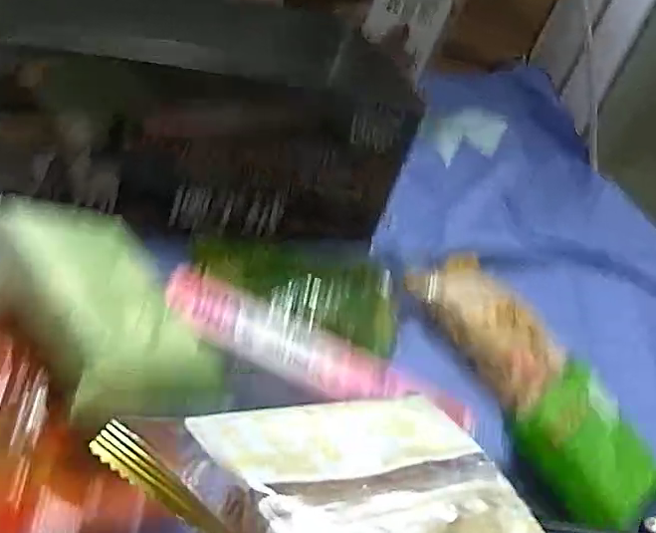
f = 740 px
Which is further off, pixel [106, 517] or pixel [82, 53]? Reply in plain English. Pixel [82, 53] is the farther one.
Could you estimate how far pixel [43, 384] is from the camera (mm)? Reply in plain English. The depth is 195 mm.
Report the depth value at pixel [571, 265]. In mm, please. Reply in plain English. Looks like 445 mm.
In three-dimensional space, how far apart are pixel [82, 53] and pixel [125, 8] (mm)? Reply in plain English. Around 61 mm, point to point.
